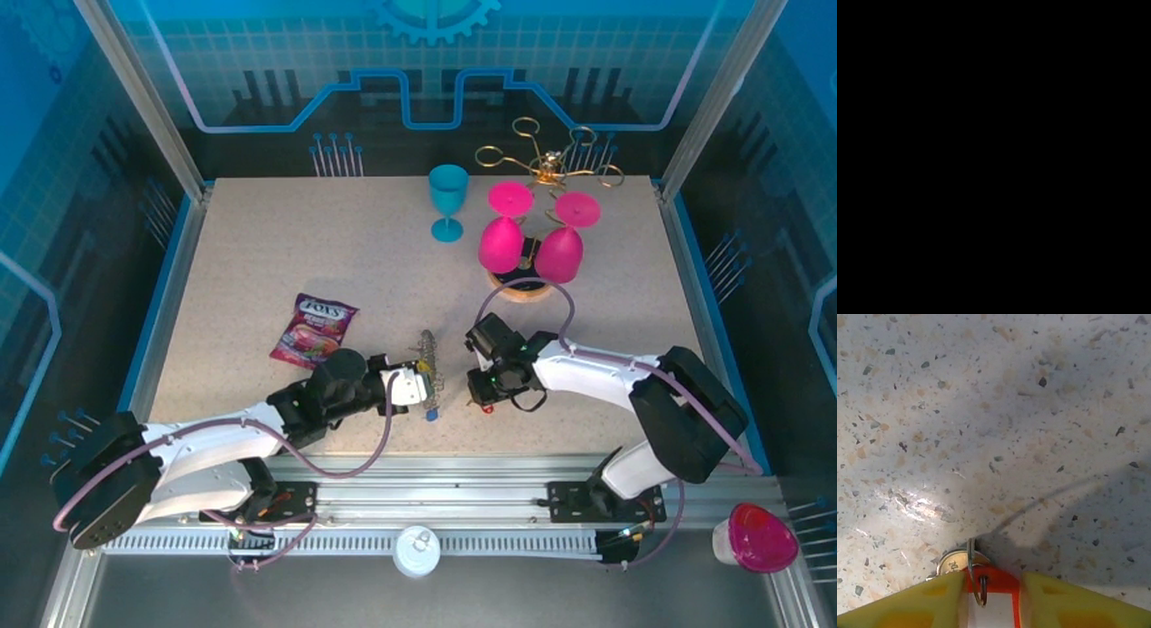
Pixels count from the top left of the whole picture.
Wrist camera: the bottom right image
- Please say distance from gripper finger tip until the red key at (996, 580). Tell me briefly.
- Measured at the fingertips, my distance to the red key at (996, 580) is 0.4 cm.
